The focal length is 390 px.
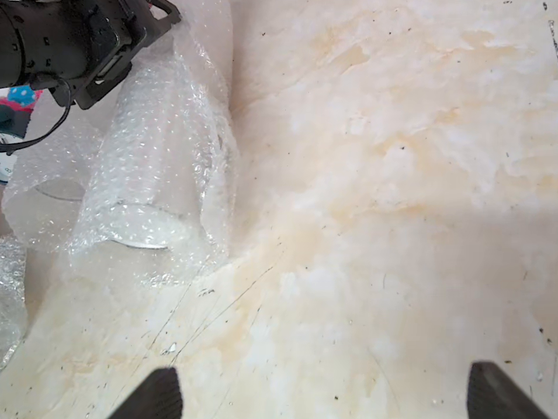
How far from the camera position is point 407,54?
33.5cm

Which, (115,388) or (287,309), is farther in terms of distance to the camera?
(115,388)

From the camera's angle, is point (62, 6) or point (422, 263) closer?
point (422, 263)

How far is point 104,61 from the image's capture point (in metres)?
0.320

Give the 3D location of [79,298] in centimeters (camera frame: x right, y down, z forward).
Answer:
(-19.9, 8.2, 43.0)

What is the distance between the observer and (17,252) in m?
0.450

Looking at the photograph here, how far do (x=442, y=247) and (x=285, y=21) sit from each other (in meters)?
0.345

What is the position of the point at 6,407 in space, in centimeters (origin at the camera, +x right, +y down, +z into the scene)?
(-25.2, 16.9, 41.2)

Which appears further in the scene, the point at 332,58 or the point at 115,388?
the point at 332,58

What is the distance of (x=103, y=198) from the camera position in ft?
0.911

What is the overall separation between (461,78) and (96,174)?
289mm

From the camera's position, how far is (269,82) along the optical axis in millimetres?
425

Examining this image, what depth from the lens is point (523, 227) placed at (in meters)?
0.225

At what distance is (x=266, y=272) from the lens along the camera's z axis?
0.313 meters

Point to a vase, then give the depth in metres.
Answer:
[149,226], 0.281 metres

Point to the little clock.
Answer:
[0, 167]

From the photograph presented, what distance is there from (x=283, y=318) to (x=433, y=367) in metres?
0.107

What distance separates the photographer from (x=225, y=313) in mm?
318

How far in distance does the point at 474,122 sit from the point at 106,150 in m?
0.274
